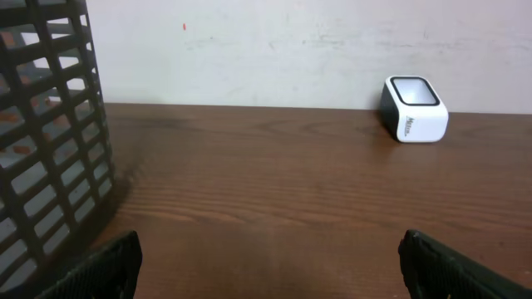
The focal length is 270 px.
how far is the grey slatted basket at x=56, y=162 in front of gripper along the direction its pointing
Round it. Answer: 13cm
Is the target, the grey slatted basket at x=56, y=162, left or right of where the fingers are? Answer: left
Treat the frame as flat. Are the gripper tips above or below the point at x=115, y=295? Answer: above
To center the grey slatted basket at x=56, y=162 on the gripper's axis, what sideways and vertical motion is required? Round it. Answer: 18cm left and 4cm down
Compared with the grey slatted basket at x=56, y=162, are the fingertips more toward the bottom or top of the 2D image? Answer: bottom
